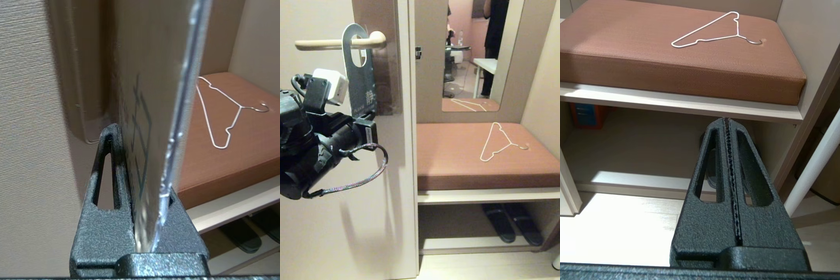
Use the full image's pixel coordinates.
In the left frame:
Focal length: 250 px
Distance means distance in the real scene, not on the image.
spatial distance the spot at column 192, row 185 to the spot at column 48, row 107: 470 millimetres
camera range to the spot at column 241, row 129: 735 millimetres
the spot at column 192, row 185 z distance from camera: 572 millimetres
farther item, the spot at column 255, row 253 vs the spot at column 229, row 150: the spot at column 255, row 253
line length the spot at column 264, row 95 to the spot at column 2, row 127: 894 millimetres
